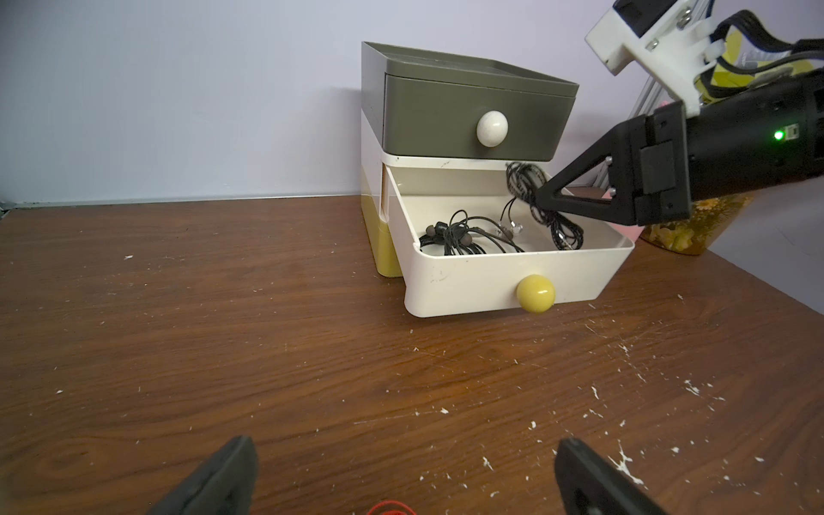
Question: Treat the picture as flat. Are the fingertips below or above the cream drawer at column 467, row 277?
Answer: below

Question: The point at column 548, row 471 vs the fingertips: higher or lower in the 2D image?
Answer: lower

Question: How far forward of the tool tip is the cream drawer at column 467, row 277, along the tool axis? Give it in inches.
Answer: 5.3

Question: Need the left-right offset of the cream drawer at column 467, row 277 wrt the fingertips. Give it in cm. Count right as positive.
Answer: +4.2

